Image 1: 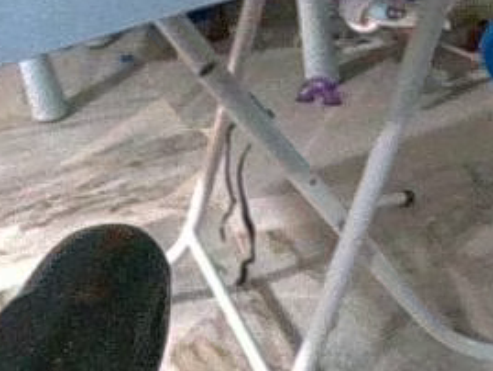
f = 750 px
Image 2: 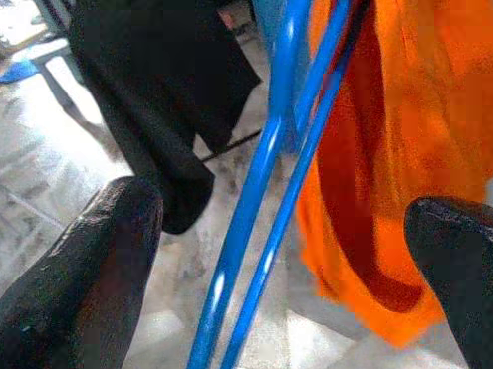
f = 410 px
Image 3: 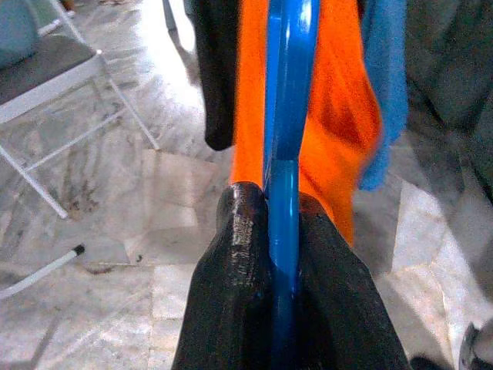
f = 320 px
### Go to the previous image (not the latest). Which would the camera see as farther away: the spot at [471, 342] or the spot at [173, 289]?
The spot at [173, 289].

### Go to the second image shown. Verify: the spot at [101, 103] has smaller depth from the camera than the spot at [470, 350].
No.

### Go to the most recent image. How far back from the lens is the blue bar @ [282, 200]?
0.068 m.

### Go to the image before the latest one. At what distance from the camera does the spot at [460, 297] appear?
0.080 m.

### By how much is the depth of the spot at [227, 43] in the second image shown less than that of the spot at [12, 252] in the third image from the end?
0.541 m.

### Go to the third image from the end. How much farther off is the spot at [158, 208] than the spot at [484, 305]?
0.341 m.

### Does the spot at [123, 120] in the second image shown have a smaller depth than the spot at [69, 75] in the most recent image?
Yes.

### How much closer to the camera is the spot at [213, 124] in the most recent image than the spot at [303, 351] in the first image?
0.139 m.

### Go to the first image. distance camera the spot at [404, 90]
0.653 m.

